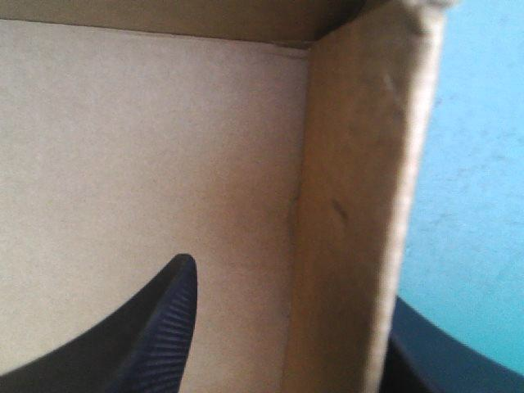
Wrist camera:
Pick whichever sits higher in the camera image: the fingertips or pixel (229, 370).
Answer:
the fingertips
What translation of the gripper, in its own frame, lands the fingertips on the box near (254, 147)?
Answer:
0.4 cm left, 2.6 cm up, 5.6 cm forward
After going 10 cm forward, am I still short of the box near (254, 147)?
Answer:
nope
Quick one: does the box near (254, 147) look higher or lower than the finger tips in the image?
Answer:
higher
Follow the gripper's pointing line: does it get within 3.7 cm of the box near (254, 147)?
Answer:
yep
